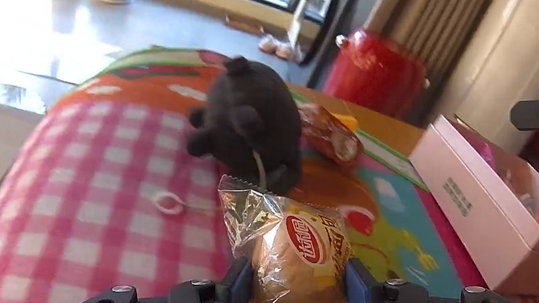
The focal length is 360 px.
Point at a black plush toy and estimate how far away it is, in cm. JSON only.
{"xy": [248, 125], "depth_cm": 22.1}
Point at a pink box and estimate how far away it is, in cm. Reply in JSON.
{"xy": [513, 253], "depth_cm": 24.8}
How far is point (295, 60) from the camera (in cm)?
198.8
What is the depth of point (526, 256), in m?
0.240
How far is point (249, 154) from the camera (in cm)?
23.8
